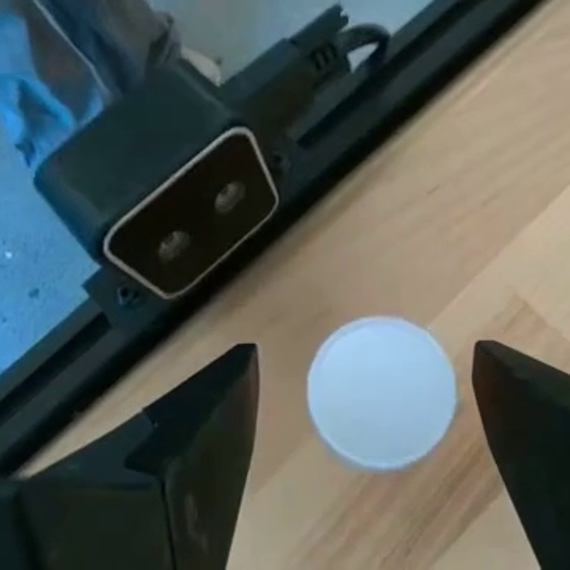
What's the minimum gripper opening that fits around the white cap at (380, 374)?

around 2.6 centimeters

